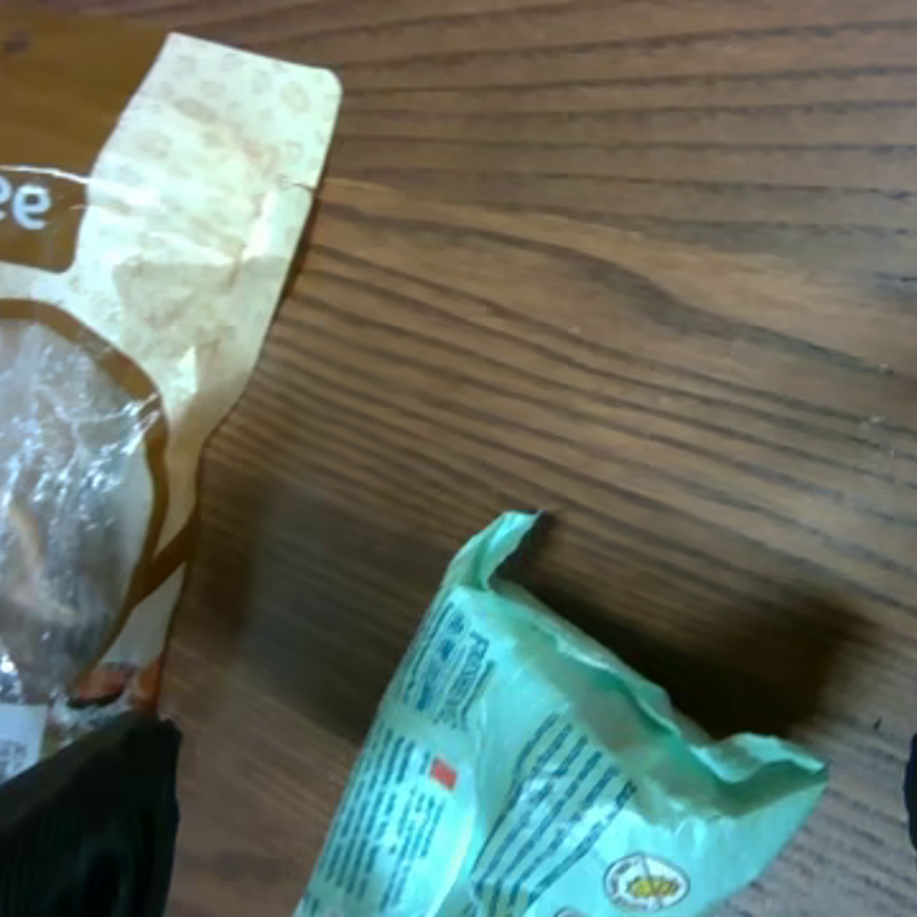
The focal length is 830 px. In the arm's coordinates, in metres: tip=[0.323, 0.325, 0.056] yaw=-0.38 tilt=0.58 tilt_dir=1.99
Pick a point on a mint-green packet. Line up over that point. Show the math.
Mint-green packet: pixel (543, 801)
Spot straight below the gripper: (709, 634)
Error right in the image: about -0.015 m
Error up in the image: about -0.019 m
Image right, in the arm's axes = (cos(yaw), sin(yaw)) = (cos(-0.38), sin(-0.38)) = (0.929, -0.371)
Image up, in the arm's axes = (-sin(yaw), cos(yaw)) = (0.371, 0.929)
Move = error right * image right + error up * image up = -0.015 * (0.929, -0.371) + (-0.019) * (0.371, 0.929) = (-0.021, -0.012) m
Goal = tip + move = (0.323, 0.325) + (-0.021, -0.012) = (0.302, 0.313) m
Length of the move = sqrt((-0.021)^2 + (-0.012)^2) = 0.024 m
Already lined up (within 0.02 m)? 0.024 >= 0.02, so no
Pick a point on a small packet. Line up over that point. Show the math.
Small packet: pixel (39, 166)
Spot straight below the gripper: (709, 634)
Error right in the image: about -0.138 m
Error up in the image: about 0.093 m
Image right, in the arm's axes = (cos(yaw), sin(yaw)) = (cos(-0.38), sin(-0.38)) = (0.929, -0.371)
Image up, in the arm's axes = (-sin(yaw), cos(yaw)) = (0.371, 0.929)
Move = error right * image right + error up * image up = -0.138 * (0.929, -0.371) + 0.093 * (0.371, 0.929) = (-0.094, 0.138) m
Goal = tip + move = (0.323, 0.325) + (-0.094, 0.138) = (0.229, 0.463) m
Length of the move = sqrt((-0.094)^2 + 0.138^2) = 0.167 m
Already lined up (within 0.02 m)? 0.167 >= 0.02, so no
